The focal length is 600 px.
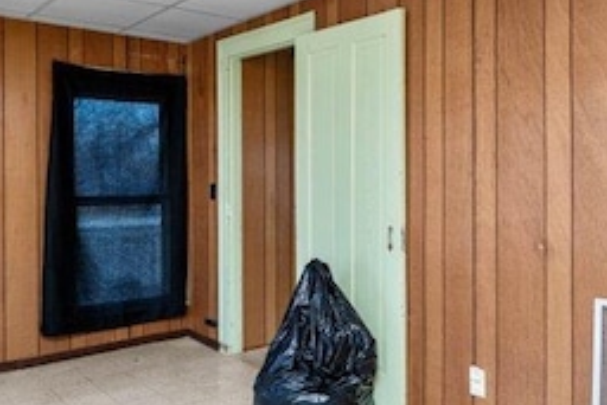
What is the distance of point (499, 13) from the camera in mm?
2777

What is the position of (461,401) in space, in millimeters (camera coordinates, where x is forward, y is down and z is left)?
(3069, 950, -747)

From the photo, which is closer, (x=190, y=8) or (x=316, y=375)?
(x=316, y=375)

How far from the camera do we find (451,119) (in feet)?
9.90

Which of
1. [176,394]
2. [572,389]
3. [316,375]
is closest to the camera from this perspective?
[572,389]

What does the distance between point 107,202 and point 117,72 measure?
1008 millimetres

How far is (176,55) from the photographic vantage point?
16.0ft

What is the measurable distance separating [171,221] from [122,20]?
1.61m

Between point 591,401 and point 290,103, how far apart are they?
10.3ft

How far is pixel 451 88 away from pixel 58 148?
2.77m

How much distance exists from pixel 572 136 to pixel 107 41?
3417 mm

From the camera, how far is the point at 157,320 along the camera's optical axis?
4905mm

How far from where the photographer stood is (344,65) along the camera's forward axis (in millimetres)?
3480

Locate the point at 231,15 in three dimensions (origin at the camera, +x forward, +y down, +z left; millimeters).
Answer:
(4135, -1332, 524)

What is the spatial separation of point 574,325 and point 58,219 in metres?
3.31

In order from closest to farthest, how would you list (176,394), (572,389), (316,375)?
(572,389) → (316,375) → (176,394)

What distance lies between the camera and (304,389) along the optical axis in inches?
121

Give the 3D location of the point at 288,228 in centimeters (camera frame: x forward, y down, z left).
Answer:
(494, 19, 15)

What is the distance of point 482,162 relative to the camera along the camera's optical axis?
2.90 metres

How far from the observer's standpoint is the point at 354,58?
3.42 meters

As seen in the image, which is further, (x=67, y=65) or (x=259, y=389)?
(x=67, y=65)

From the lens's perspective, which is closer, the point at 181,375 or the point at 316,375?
the point at 316,375

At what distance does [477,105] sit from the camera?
2.90m
